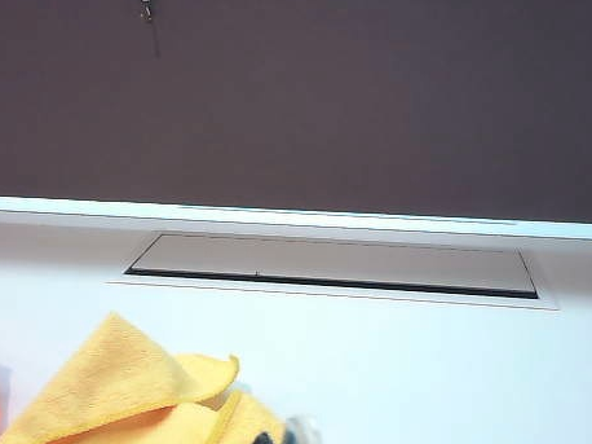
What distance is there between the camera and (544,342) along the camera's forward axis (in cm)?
43.8

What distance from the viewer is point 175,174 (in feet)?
2.115

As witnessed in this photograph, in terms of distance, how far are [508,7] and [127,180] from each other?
0.427 meters

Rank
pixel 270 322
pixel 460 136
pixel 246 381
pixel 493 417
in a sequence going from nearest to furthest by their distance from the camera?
1. pixel 493 417
2. pixel 246 381
3. pixel 270 322
4. pixel 460 136

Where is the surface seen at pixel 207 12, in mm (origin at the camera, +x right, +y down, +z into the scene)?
(-85, -202, 571)

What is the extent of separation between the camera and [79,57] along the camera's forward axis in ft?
2.003

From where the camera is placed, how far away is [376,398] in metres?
0.385

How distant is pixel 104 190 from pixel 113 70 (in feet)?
0.441

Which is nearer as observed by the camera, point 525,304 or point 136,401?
point 136,401

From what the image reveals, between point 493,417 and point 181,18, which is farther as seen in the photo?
point 181,18

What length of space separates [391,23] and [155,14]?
228mm

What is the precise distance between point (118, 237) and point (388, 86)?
32.1 cm

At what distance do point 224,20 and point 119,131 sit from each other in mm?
166

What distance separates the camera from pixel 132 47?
597mm

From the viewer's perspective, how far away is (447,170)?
594mm

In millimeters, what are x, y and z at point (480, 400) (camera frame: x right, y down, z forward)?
(120, 117, 379)

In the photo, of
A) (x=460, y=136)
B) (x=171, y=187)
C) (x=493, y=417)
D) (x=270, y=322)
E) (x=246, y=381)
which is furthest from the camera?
(x=171, y=187)

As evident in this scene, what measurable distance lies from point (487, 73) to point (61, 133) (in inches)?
17.55

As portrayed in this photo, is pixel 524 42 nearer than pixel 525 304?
No

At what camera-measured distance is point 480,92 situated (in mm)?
558

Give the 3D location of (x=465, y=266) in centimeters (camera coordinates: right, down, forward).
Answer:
(16.3, 4.2, 55.4)

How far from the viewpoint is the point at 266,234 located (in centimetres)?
63.2

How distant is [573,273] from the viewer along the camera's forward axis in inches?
21.13
